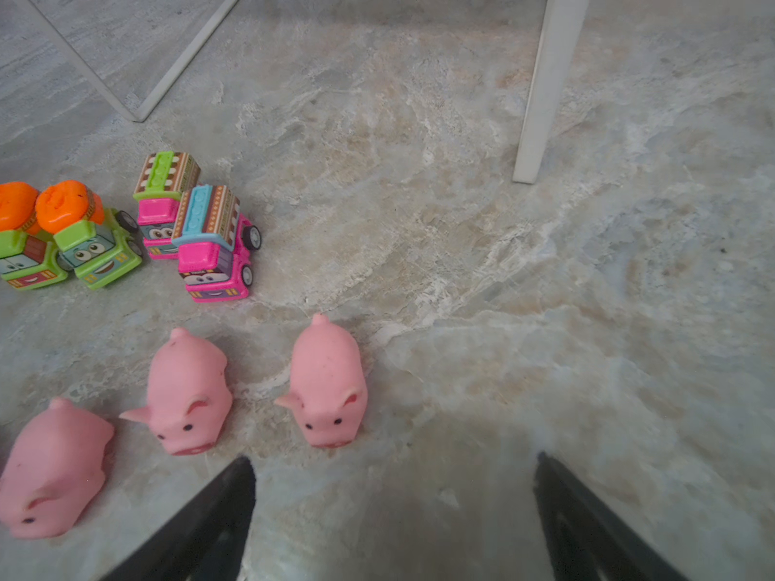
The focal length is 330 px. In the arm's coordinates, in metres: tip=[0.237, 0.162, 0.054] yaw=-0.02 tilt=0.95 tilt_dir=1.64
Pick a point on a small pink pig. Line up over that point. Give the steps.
Small pink pig: pixel (189, 398)
Going straight down, the gripper lands at: (405, 473)
Gap right in the picture ≈ -0.086 m
Gap up in the picture ≈ 0.026 m
Picture right, in the arm's axes = (cos(yaw), sin(yaw)) = (cos(-0.02), sin(-0.02)) = (1.000, -0.020)
Picture up, in the arm's axes = (-sin(yaw), cos(yaw)) = (0.020, 1.000)
Move = gap right × picture right + gap up × picture up = -0.086 × (1.000, -0.020) + 0.026 × (0.020, 1.000) = (-0.085, 0.028) m
Goal = tip + move = (0.237, 0.162) + (-0.085, 0.028) = (0.152, 0.190) m
Length of the move = √((-0.085)² + 0.028²) = 0.089 m
Lined up to begin with (within 0.02 m)? 0.089 ≥ 0.02, so no
